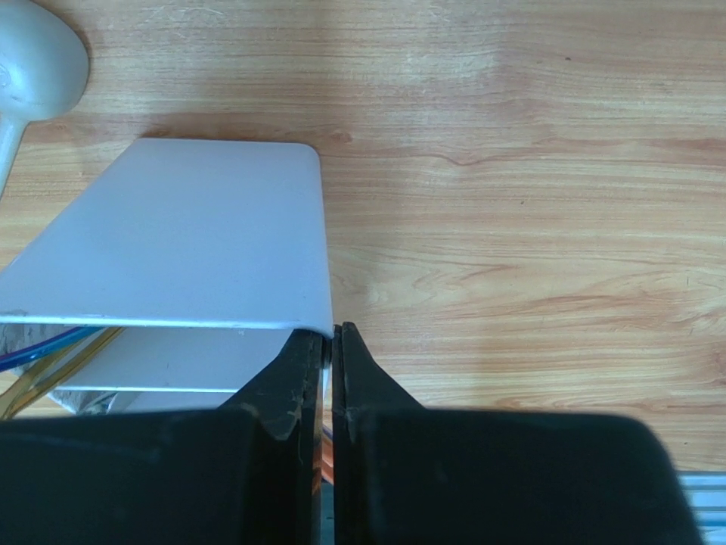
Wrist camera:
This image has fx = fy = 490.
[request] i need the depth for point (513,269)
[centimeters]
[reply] 27.7 centimeters
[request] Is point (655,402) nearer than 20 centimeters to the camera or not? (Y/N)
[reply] N
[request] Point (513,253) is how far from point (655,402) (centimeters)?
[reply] 17.1 centimeters
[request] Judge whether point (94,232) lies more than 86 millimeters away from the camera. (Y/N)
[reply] Y
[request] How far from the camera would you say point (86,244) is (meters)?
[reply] 0.139 meters
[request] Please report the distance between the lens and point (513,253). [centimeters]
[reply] 27.1 centimeters
